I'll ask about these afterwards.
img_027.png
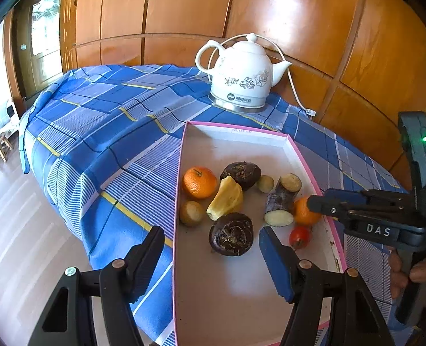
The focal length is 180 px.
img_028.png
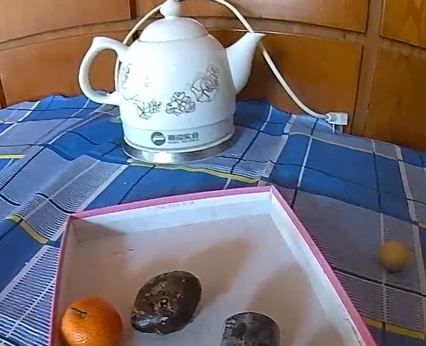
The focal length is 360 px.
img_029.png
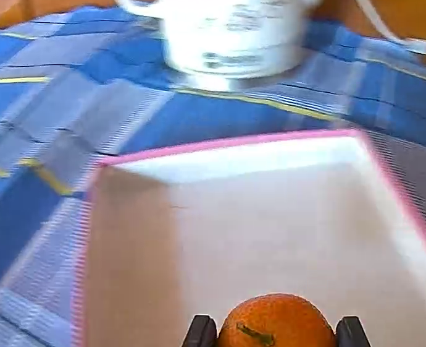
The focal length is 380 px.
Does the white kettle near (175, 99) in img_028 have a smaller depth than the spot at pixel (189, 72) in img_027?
yes

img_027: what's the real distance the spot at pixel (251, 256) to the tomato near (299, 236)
0.057 meters

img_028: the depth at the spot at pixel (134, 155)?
0.461 meters

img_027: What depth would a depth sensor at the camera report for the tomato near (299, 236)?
0.168 meters

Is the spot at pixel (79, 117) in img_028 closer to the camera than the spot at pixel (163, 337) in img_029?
no

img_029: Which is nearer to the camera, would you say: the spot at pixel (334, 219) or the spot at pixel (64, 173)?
the spot at pixel (334, 219)

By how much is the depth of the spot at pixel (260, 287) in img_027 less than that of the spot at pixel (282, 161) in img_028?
0.292 meters

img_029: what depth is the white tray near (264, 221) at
0.239 meters

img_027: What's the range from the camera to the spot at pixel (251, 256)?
0.169 meters

